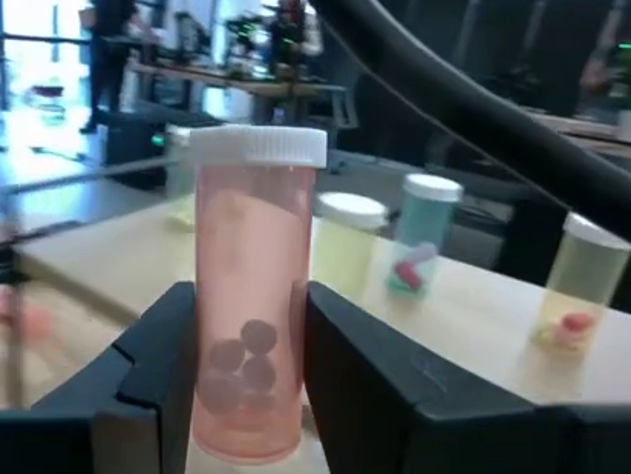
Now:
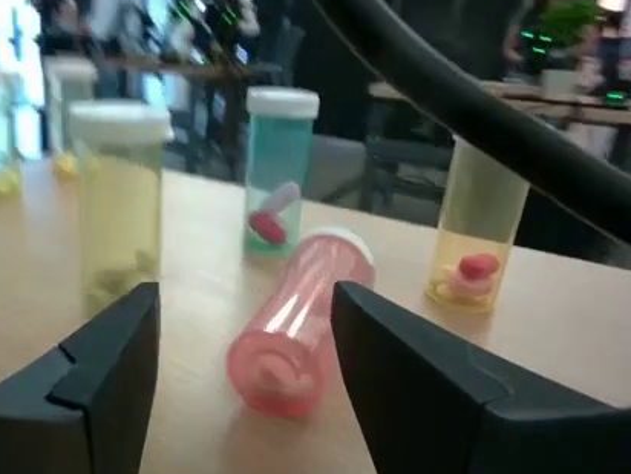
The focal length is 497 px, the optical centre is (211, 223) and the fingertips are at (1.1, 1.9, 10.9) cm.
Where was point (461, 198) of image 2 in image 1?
[569, 268]
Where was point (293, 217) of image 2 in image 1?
[429, 269]
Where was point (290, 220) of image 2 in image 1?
[426, 271]
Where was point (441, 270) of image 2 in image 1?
[547, 321]
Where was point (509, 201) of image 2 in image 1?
[604, 269]
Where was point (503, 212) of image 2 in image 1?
[598, 277]
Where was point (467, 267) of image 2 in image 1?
[570, 321]
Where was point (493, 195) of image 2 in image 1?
[592, 265]
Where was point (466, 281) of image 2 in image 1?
[567, 331]
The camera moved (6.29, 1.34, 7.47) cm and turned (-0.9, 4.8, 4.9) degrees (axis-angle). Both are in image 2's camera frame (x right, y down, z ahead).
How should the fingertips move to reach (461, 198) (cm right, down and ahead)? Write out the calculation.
Match in image 1: (569, 268)
Lens distortion: too large to triangulate
Depth ≈ 15.5 cm
Right of the camera = (x − centre x) × depth ÷ focal length = (461 − 211) × 15.5 ÷ 497 = 7.8 cm
Down from the camera = (y − centre y) × depth ÷ focal length = (198 − 223) × 15.5 ÷ 497 = -0.8 cm
From the fingertips = (right, down, depth) − fingertips = (7.8, -0.8, 15.5) − (1.1, 1.9, 10.9) = (6.7, -2.7, 4.6) cm
Between the fingers? no
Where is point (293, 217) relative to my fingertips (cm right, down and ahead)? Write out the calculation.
Match in image 1: (429, 269)
Lens distortion: small
Without the rotation = (429, 269) rotated by (0.9, -4.8, -4.9) degrees = (384, 243)
Shift in x = 384 − 293 = 91 px
Pixels from centre = 384 − 211 = 173 px
Depth = (focal length × move right − pixels from centre × move ahead) ÷ shift = (497 × 6.29 − 173 × 7.47) ÷ 91 = (3126.13 − 1292.31) ÷ 91 = 1833.82 ÷ 91 = 20.2 cm
Right of the camera = (x − centre x) × depth ÷ focal length = (293 − 211) × 20.2 ÷ 497 = 3.3 cm
Down from the camera = (y − centre y) × depth ÷ focal length = (217 − 223) × 20.2 ÷ 497 = -0.2 cm
From the fingertips = (right, down, depth) − fingertips = (3.3, -0.2, 20.2) − (1.1, 1.9, 10.9) = (2.2, -2.1, 9.3) cm
Between the fingers? no
